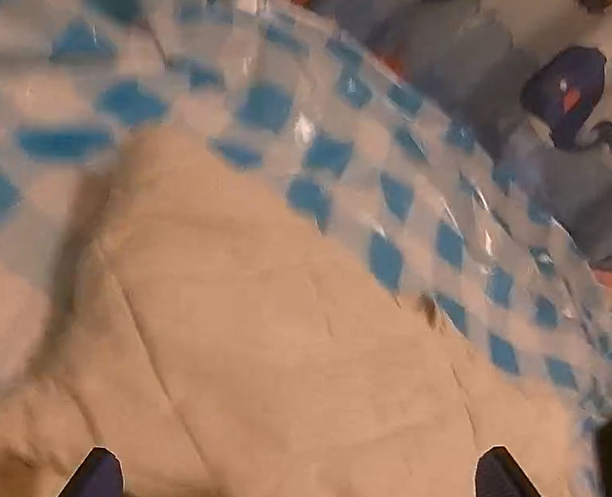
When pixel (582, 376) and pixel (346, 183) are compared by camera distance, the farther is pixel (582, 376).
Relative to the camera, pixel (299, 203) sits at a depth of 46.0 cm.
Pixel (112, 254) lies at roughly 21.5 cm from the camera.
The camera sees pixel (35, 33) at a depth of 30.8 cm.
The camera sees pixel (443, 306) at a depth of 55.3 cm.
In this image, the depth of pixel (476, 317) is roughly 59.6 cm.
